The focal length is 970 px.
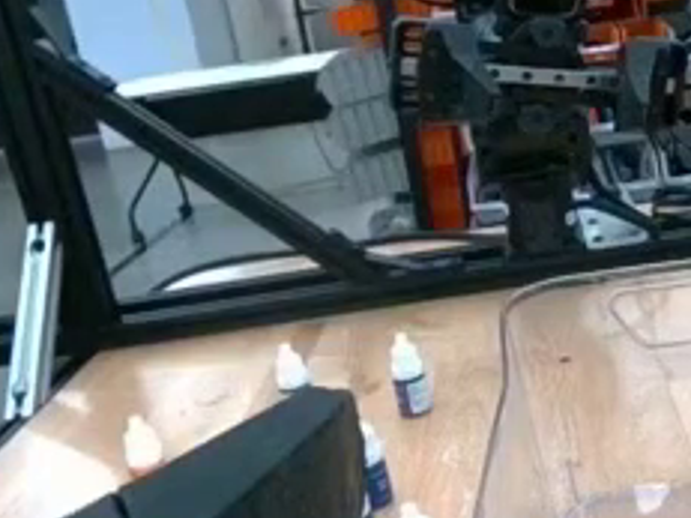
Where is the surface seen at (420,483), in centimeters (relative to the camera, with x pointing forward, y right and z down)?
(50.2, 4.0, 11.5)

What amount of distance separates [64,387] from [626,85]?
0.462 m

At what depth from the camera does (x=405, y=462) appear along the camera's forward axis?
0.527 m

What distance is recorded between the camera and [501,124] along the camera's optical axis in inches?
24.31

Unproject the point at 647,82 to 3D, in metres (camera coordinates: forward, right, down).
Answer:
(0.550, 0.178, -0.105)

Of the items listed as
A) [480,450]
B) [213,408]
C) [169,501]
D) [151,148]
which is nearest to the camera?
[169,501]

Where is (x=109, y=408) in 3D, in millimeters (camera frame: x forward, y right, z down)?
(705, -152, 100)

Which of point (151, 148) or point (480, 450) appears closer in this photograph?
point (480, 450)

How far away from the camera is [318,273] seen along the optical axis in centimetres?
82.7

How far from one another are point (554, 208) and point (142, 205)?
11.445 ft

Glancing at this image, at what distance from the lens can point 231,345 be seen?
775 mm

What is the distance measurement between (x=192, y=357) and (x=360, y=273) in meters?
0.140

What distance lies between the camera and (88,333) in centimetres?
81.1

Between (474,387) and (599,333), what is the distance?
0.309ft

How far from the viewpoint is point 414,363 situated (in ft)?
1.916

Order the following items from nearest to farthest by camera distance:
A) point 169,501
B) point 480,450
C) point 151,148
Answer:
point 169,501
point 480,450
point 151,148

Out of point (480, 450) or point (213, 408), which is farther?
point (213, 408)

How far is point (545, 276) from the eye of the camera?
738mm

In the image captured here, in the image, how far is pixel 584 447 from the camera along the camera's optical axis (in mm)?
493

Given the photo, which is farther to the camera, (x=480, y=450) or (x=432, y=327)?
(x=432, y=327)

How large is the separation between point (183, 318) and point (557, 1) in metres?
0.402

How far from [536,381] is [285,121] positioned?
3.439 meters

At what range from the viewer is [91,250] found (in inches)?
31.33
